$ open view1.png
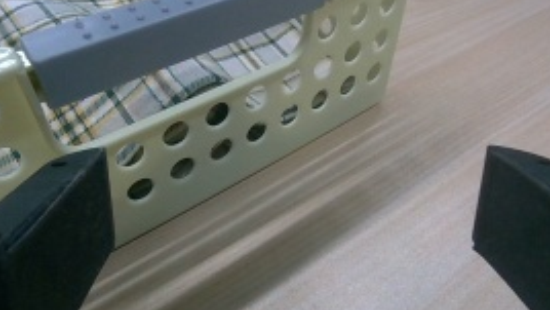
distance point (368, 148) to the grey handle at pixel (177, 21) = 109 mm
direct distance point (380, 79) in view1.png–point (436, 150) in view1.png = 38 mm
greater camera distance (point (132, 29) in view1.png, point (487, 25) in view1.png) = point (487, 25) in view1.png
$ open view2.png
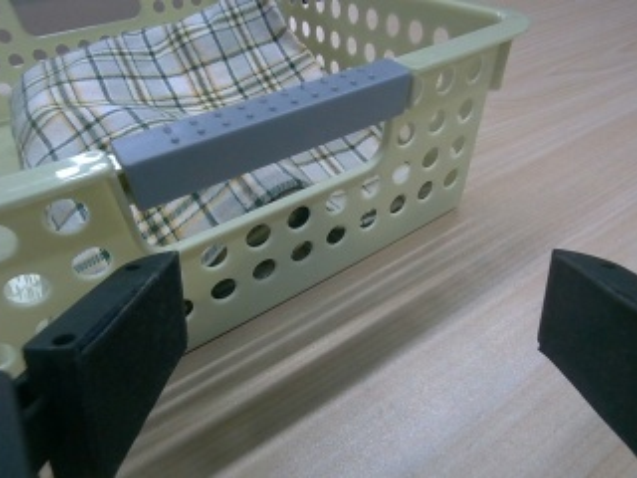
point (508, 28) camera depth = 140 mm
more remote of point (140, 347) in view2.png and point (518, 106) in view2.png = point (518, 106) in view2.png
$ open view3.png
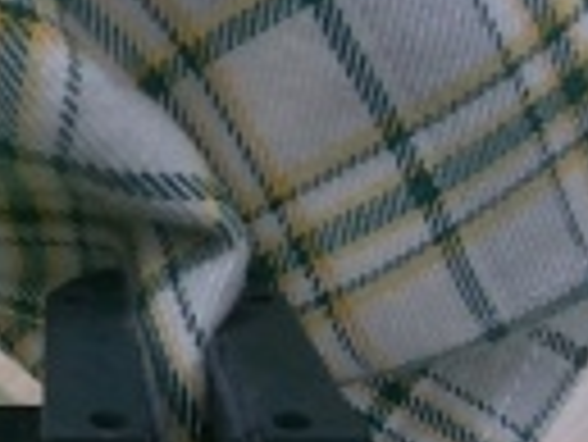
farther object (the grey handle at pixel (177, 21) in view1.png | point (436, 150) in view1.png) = point (436, 150) in view1.png
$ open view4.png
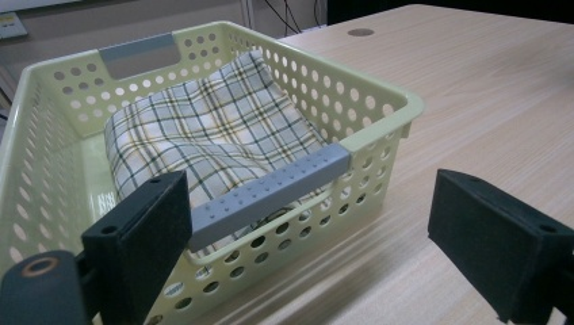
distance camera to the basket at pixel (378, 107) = 190 mm
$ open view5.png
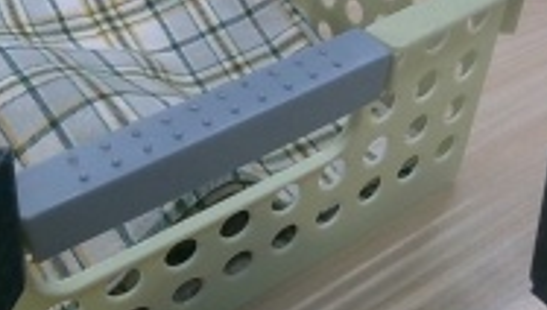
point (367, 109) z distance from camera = 155 mm
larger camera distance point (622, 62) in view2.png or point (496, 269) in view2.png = point (622, 62) in view2.png
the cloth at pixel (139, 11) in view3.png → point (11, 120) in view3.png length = 14 mm
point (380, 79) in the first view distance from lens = 191 mm
